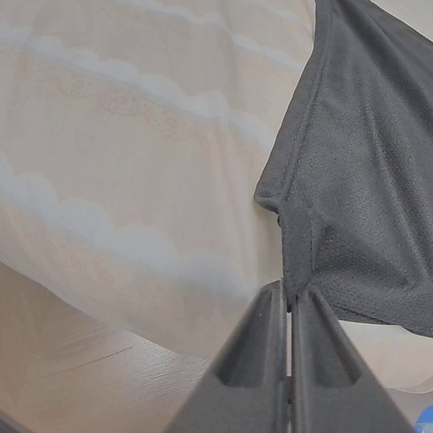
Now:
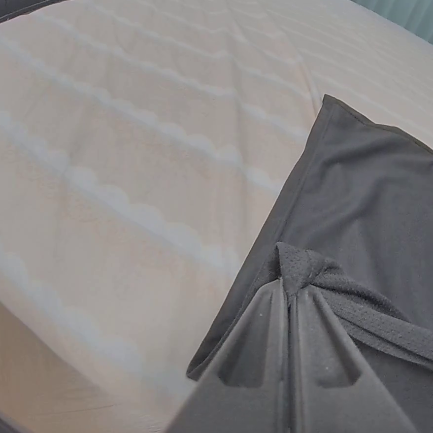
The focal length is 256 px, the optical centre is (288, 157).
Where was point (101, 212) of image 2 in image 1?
[65, 70]
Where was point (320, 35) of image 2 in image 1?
out of view
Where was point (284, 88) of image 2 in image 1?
out of view
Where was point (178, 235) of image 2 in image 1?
[154, 84]
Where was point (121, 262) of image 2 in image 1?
[85, 114]
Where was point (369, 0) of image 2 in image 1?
out of view
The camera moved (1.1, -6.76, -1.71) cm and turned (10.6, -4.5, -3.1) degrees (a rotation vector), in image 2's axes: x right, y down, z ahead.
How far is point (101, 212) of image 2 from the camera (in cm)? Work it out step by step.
In image 1: (65, 70)
Lens distortion: too large to triangulate
Depth ≈ 14.1 cm
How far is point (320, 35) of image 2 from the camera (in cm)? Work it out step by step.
In image 1: out of view, so can't triangulate
Depth ≈ 50.5 cm
